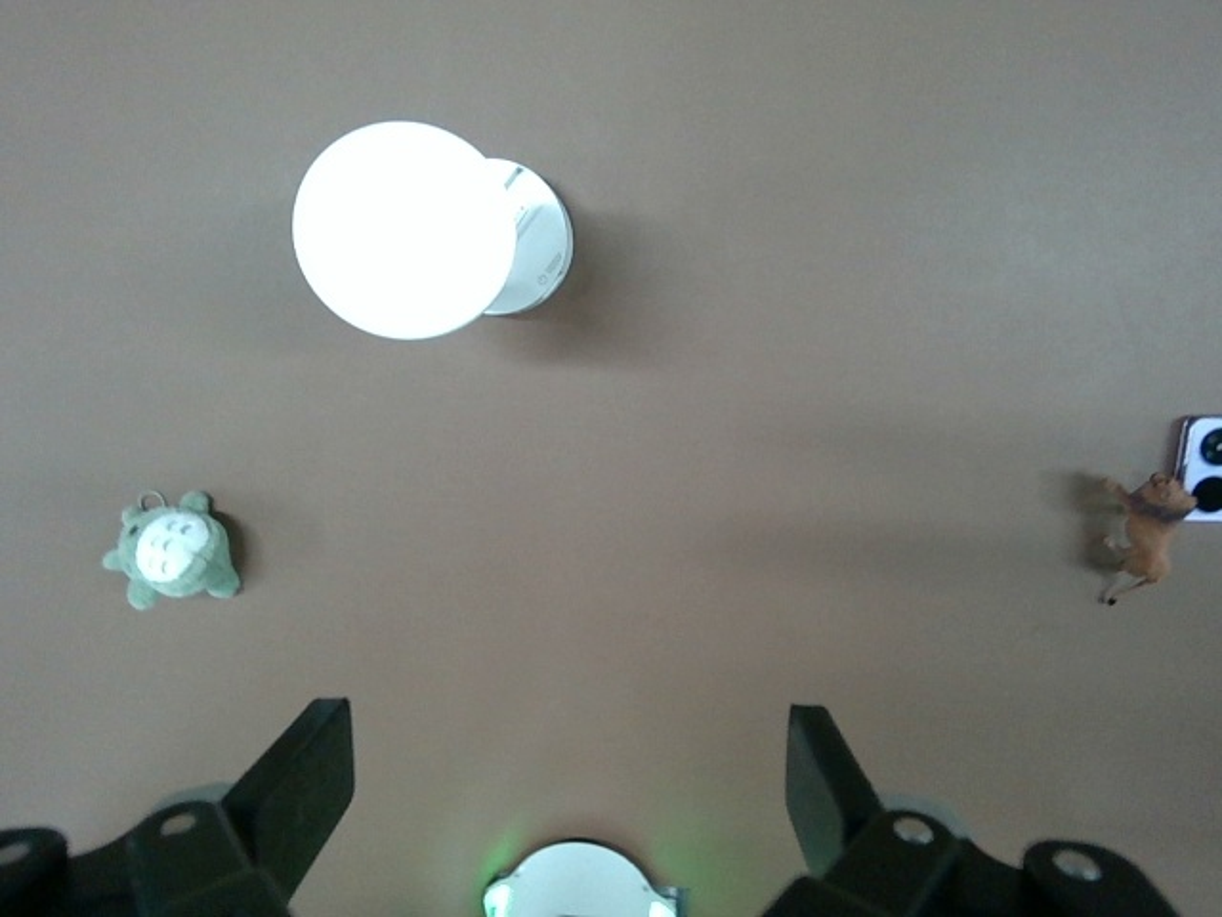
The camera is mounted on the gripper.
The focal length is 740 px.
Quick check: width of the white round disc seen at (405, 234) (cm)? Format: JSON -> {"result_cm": 11.6}
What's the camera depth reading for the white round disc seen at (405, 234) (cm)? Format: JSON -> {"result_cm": 39.2}
